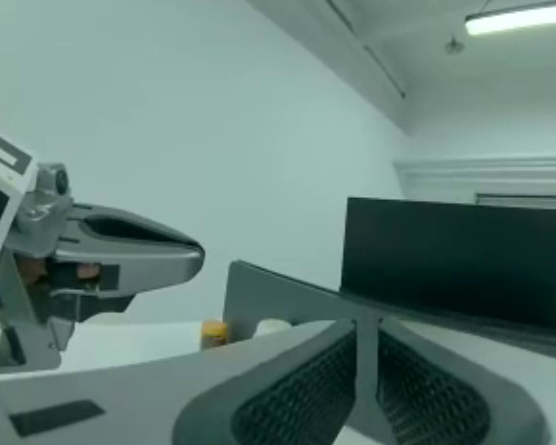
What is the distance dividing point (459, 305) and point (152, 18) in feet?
5.981

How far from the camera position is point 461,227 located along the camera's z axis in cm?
48.1

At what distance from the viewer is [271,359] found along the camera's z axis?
9.2 centimetres

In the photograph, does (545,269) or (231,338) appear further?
(231,338)

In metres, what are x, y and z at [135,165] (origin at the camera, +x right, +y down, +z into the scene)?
(-0.712, -0.256, 1.409)

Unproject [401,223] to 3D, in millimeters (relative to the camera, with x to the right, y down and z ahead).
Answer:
(261, 7, 577)

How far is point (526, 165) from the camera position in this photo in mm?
2048

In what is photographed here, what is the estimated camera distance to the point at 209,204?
1.683 meters

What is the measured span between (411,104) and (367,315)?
3.610m

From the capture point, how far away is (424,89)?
3.121 m

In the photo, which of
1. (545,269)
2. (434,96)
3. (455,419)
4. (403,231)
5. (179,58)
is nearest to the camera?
(455,419)

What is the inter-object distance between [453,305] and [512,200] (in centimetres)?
307.6

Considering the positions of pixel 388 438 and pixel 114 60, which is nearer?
pixel 388 438

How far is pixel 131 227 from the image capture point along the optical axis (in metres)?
0.213

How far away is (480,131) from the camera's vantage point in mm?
2535

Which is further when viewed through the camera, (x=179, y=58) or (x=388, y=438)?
(x=179, y=58)

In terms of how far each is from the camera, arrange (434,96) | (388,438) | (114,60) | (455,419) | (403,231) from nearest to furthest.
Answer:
(455,419) → (388,438) → (403,231) → (114,60) → (434,96)

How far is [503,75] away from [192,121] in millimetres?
3284

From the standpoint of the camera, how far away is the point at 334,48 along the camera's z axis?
8.188ft

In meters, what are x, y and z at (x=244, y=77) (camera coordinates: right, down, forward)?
(-0.250, -0.904, 1.726)

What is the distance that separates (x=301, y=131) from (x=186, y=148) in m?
0.891

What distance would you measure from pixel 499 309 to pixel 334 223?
1972 mm

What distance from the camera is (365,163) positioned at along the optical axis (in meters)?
2.632
